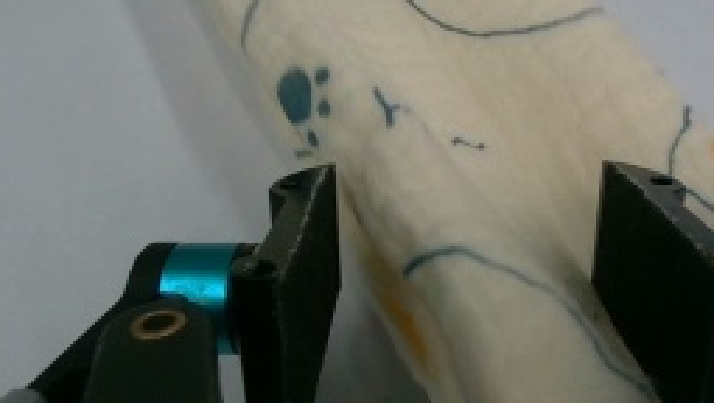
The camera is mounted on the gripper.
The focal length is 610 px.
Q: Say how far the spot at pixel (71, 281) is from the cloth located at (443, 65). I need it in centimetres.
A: 8.9 centimeters
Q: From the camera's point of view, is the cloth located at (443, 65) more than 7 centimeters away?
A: yes
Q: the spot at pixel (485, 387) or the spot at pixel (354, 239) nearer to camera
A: the spot at pixel (485, 387)
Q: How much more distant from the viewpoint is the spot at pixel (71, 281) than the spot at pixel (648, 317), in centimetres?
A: 5.1 centimeters
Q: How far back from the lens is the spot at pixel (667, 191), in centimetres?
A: 8.0 centimeters
